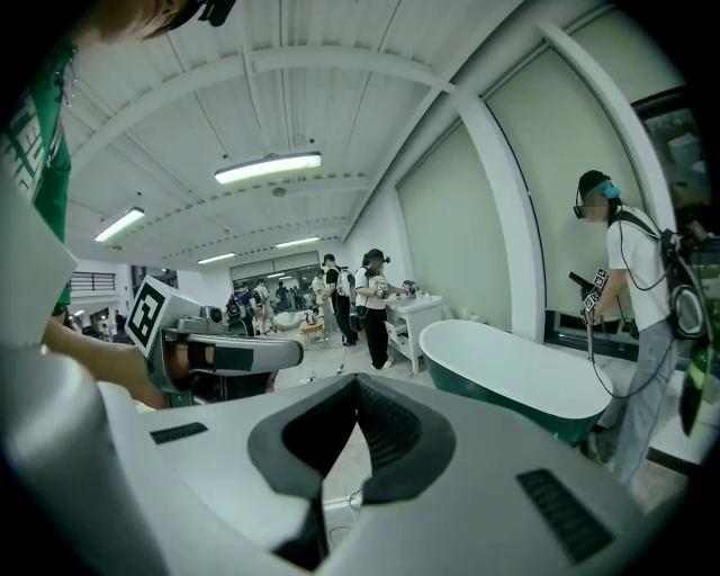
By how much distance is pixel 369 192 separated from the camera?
2803 mm

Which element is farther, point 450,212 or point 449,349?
point 450,212

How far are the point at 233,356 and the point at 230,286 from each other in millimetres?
5101

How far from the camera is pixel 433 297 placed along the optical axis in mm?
1916

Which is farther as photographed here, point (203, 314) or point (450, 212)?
point (450, 212)

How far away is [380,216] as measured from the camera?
289.8 centimetres

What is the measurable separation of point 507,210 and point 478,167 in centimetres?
57.4

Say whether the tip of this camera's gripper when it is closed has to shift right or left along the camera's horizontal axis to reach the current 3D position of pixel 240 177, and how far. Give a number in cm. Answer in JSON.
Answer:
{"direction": "left", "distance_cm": 129.2}

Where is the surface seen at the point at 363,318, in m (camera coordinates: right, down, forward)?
(0.043, 0.319, 2.001)

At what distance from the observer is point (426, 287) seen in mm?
2304

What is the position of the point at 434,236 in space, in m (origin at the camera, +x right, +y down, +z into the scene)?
(0.923, -0.687, 1.954)

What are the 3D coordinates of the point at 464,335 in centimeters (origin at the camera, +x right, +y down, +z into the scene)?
(86.6, 36.5, 127.2)

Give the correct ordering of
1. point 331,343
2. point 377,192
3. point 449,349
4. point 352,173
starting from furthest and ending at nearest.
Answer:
point 331,343, point 377,192, point 352,173, point 449,349

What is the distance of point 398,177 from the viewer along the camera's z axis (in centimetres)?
219.9

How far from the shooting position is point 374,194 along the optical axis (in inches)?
116.31

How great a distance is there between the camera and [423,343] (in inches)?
44.93

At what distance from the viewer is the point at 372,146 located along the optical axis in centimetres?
182.9

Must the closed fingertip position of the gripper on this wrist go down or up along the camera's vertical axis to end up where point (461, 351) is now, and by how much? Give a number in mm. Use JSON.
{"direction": "down", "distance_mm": 432}

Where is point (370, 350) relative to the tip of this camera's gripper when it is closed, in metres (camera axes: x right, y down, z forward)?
(0.139, 0.686, 1.983)

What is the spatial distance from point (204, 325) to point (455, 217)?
2.025 m

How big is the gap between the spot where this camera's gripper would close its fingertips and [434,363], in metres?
1.045

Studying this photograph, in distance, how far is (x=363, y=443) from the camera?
0.996 meters

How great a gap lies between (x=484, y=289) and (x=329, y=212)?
3.611 meters

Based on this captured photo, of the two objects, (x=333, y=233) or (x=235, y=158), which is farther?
(x=333, y=233)

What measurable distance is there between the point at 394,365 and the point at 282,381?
4.985 ft

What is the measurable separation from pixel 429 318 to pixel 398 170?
2007 mm

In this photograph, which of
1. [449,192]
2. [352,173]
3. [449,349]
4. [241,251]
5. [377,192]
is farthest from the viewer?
[241,251]
